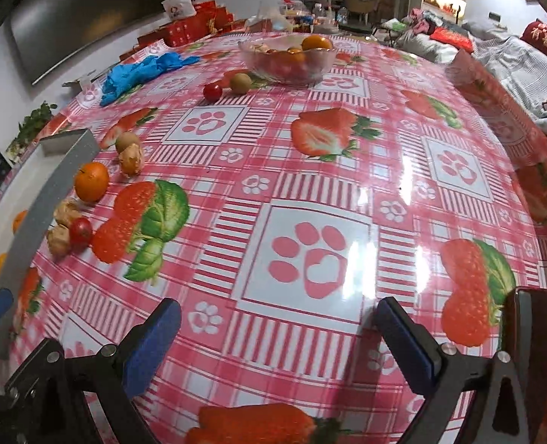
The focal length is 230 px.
[request] How far does the camera sit from the surface at column 340, row 410? I need it in centimetres. A rough figure will do.
[reply] Around 8 centimetres.
[request] In this picture, how far from the camera is the surface at column 366, row 251? I need it in centimetres. A rough figure will do.
[reply] I'd say 13 centimetres.
[request] Is the surface at column 446, row 310 more than 5.4 centimetres from where the picture was taken? Return a boolean.
[reply] True
[request] Please estimate how far the surface at column 446, row 310 lies from the surface at column 320, row 131. I need it in centimetres. A rough figure will do.
[reply] Just about 17 centimetres.
[request] So how far away from us is the surface at column 272, row 154 in this picture? I need it in centimetres. A rough figure will do.
[reply] Looks like 18 centimetres.
